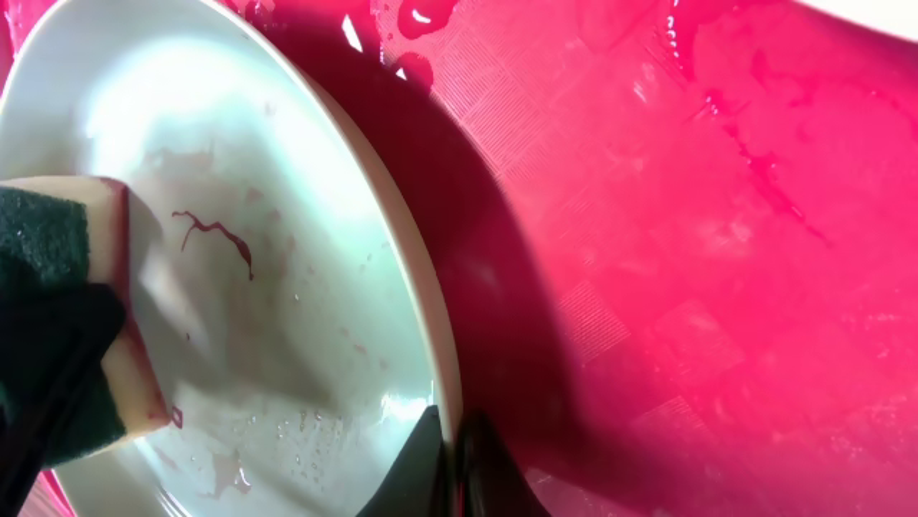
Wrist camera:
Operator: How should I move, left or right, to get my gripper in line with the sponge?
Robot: left
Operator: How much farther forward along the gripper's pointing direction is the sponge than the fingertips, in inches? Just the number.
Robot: 1.9
